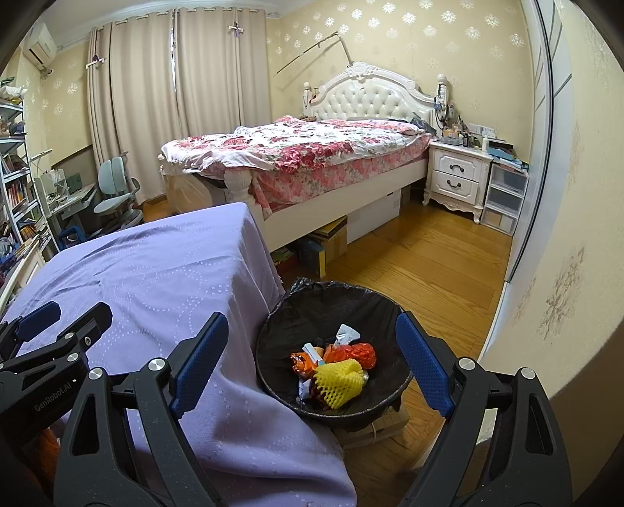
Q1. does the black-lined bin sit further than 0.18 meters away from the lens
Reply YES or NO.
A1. YES

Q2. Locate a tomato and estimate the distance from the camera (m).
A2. No tomato in view, so I can't say.

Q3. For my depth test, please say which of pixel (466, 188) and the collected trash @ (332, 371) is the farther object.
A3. pixel (466, 188)

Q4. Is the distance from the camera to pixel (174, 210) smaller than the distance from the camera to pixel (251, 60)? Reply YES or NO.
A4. YES

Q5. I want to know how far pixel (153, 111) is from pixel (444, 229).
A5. 3.22 meters

